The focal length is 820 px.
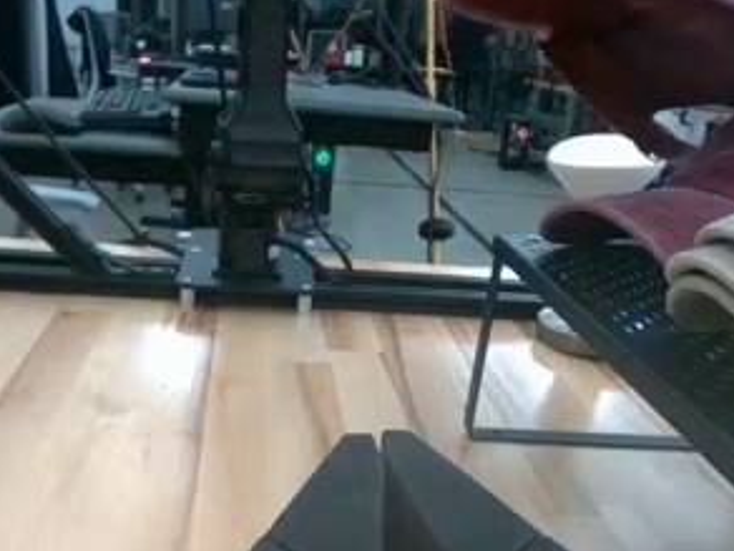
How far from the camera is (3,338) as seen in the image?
615 mm

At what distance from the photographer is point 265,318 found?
71.9cm

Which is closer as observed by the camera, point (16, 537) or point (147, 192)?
point (16, 537)

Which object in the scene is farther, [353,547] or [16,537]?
[16,537]

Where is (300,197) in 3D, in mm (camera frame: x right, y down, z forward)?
(-62, -70, 745)

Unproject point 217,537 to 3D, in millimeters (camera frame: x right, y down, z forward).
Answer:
(-77, 134, 404)

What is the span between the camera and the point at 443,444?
53.2 cm

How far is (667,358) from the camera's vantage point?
1.062 feet

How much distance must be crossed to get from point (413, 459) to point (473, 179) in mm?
4532

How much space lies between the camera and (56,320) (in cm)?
66.1

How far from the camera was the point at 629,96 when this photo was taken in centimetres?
49.0

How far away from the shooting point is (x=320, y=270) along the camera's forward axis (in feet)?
2.637

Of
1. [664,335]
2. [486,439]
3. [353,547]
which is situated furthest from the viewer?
[486,439]

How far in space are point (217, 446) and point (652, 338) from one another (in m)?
0.269

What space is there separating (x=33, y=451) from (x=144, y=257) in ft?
1.200

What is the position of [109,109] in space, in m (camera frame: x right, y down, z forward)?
(-0.435, -0.278, 1.358)

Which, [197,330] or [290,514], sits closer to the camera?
[290,514]

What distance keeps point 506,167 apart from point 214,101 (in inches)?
135.48

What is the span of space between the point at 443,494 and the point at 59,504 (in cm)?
38.4

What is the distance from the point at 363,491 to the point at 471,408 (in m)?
0.473

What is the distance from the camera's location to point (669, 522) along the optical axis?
474mm

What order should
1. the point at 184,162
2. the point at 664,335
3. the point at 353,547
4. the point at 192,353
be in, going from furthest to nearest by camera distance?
1. the point at 184,162
2. the point at 192,353
3. the point at 664,335
4. the point at 353,547

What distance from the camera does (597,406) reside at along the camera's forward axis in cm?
61.7
